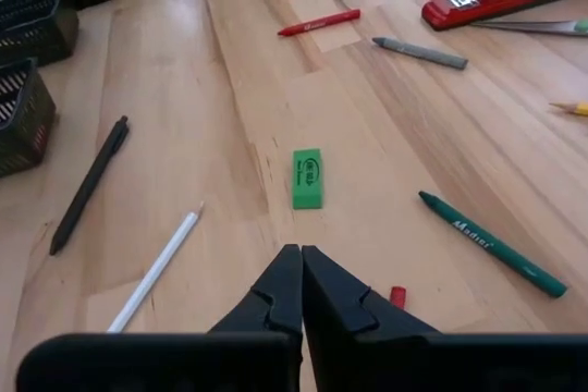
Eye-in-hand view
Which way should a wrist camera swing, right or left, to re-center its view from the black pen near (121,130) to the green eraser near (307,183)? right
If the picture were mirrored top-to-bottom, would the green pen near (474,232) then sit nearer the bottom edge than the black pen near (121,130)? no
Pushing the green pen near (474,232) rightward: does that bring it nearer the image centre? no
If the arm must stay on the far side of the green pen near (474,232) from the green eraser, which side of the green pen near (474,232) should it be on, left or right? right
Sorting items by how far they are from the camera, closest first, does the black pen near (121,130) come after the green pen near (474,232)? yes
